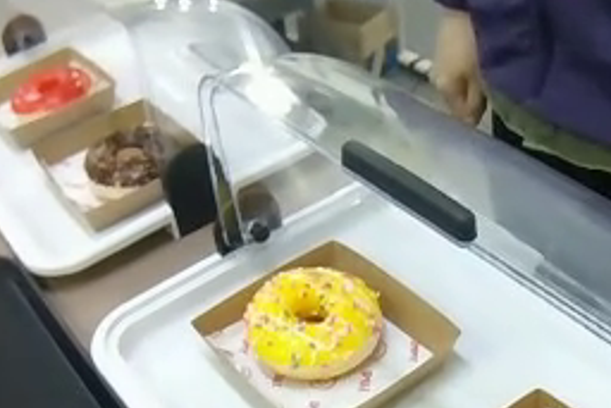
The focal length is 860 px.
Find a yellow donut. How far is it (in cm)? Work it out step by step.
Position in the image: (313, 320)
Opposite edges: (248, 332), (381, 315)
Apparent span = √((381 − 248)² + (332 − 315)²) = 134 px
Actual span ≈ 9.1 cm
Distance = focal length × actual span / apparent span = 860 × 9.1 / 134 = 58.4 cm
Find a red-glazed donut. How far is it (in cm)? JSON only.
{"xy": [65, 84], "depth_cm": 88.2}
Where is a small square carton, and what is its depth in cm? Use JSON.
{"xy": [27, 130], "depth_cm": 83.5}
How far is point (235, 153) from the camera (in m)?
0.608
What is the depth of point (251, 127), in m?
0.586
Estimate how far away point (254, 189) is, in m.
0.641
